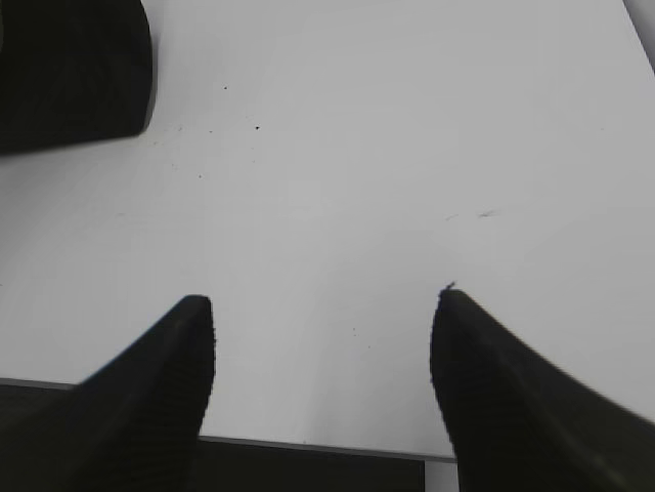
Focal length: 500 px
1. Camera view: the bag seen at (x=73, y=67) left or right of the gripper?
Easy: left.
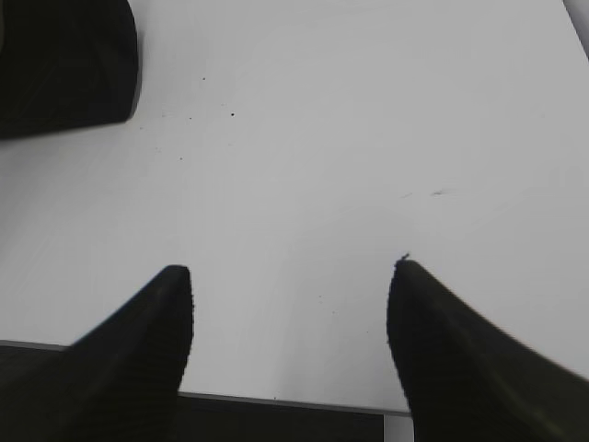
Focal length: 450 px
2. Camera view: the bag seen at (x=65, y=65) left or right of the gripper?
Easy: left.
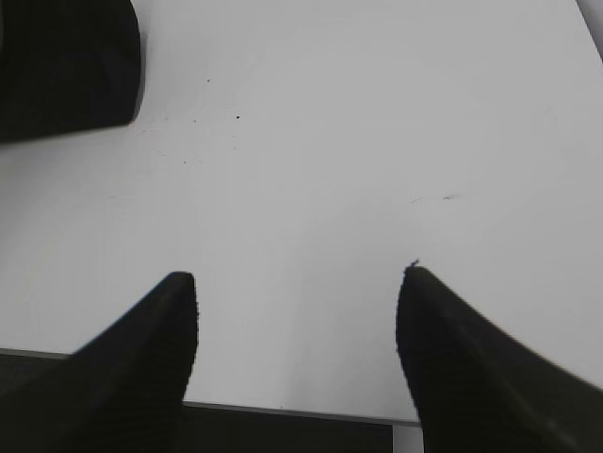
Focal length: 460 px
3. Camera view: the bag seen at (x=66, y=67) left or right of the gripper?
Easy: left.
